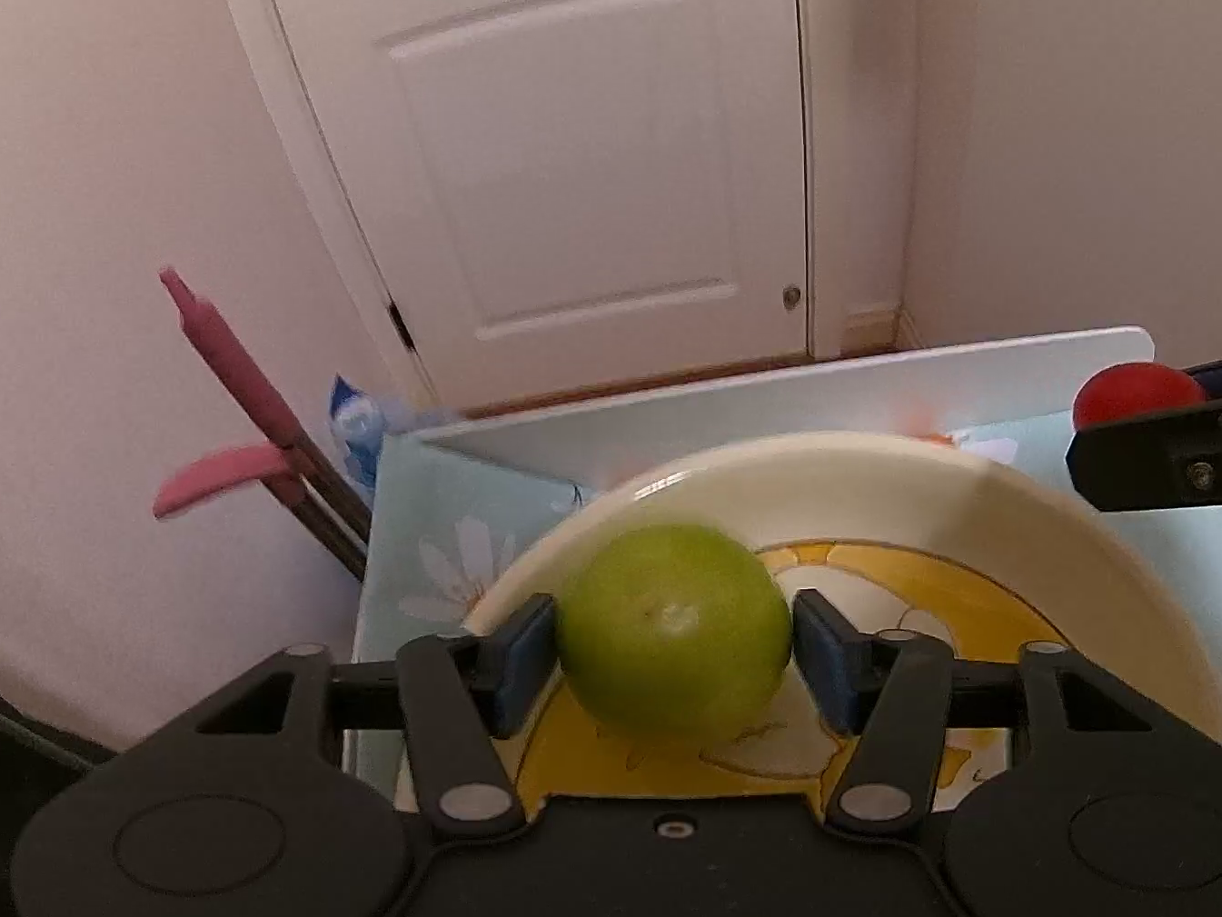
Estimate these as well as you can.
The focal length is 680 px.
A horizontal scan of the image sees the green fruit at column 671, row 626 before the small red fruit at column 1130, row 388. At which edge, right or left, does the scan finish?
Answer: right
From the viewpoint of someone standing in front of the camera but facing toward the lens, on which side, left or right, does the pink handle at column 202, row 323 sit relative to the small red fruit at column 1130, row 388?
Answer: right
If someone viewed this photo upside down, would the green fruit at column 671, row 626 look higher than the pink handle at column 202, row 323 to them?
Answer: yes
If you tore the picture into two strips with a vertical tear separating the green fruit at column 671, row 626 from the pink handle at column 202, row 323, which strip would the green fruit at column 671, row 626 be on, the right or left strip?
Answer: right
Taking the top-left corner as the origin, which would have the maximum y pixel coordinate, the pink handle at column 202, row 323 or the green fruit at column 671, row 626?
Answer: the green fruit
